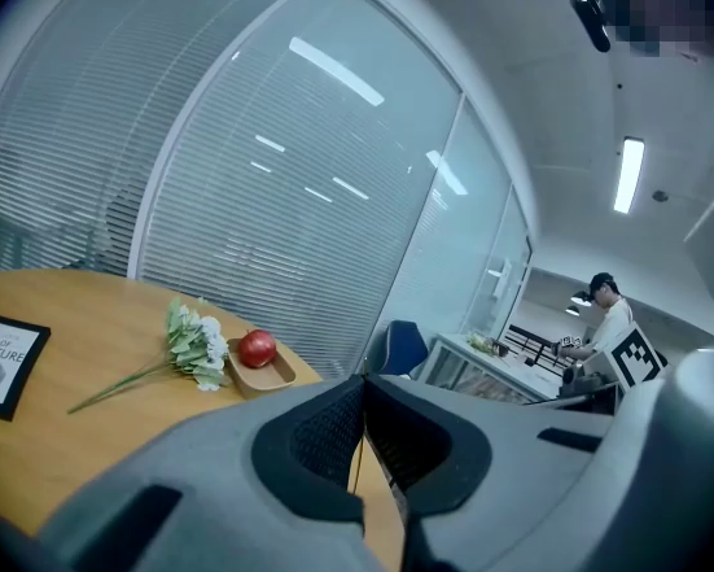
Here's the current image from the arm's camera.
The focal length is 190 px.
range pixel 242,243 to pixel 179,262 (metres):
0.228
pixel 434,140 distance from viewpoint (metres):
0.895
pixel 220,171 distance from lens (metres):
0.498
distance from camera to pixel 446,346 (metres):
1.383
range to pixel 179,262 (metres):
0.513
